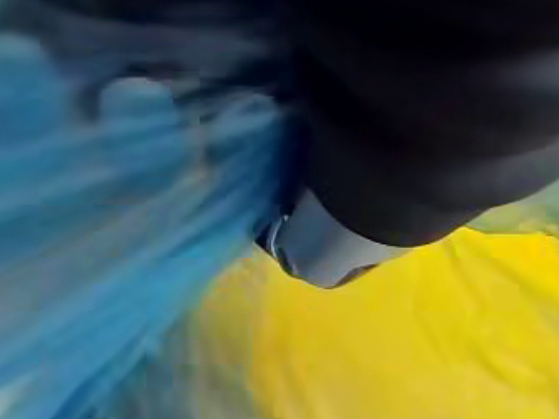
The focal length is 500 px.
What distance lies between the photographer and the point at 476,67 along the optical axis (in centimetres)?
7.2

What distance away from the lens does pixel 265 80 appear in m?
0.108

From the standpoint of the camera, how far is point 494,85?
2.87 inches

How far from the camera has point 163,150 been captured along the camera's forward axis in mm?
111

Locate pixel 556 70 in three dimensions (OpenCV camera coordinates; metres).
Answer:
(0.037, -0.019, 0.068)

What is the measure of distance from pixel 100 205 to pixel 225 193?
29mm

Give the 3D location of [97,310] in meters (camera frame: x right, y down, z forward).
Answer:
(-0.049, 0.027, 0.134)

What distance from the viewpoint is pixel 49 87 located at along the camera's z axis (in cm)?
11.9

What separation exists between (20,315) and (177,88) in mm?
66

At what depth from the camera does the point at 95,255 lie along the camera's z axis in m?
0.103

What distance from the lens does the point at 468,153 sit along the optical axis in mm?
88

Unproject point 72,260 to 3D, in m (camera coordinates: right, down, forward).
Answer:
(-0.043, 0.010, 0.102)

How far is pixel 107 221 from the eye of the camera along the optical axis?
4.15 inches

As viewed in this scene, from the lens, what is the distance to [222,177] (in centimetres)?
11.3
